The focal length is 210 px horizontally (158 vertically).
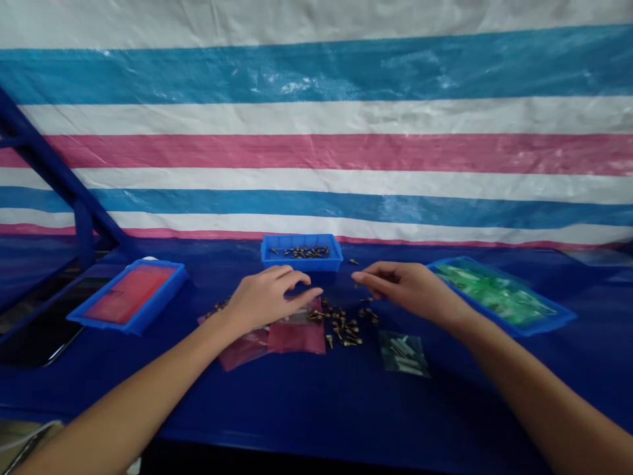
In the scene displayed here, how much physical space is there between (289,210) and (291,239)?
0.090 meters

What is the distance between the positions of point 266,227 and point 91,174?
38.7 centimetres

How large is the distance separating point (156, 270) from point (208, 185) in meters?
0.242

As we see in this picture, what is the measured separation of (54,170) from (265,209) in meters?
0.400

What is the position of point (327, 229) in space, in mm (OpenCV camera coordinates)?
(23, -26, 499)

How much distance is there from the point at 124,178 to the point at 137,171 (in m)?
0.038

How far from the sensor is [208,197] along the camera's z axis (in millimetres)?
414

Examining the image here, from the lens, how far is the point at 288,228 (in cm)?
49.8

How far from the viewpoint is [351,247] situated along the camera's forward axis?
21.15 inches

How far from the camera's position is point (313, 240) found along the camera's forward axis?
45.1 cm

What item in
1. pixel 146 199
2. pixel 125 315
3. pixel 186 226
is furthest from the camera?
pixel 186 226

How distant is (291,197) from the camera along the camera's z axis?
0.441 metres

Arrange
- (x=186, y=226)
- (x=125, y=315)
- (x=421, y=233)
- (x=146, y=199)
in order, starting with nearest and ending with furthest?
(x=125, y=315)
(x=146, y=199)
(x=186, y=226)
(x=421, y=233)

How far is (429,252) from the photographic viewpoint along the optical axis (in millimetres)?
550

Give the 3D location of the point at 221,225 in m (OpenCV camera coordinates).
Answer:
(-0.236, -0.039, 0.479)

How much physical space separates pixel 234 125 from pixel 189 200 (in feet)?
0.706

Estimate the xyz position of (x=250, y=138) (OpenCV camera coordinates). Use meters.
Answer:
(-0.116, -0.230, 0.351)

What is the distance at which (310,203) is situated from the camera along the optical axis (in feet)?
1.491

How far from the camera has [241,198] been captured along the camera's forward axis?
0.426 metres

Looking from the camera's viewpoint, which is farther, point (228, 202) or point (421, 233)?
point (421, 233)

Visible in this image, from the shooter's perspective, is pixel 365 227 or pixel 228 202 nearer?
pixel 228 202

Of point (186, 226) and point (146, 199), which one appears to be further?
point (186, 226)

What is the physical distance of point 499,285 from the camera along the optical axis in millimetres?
379
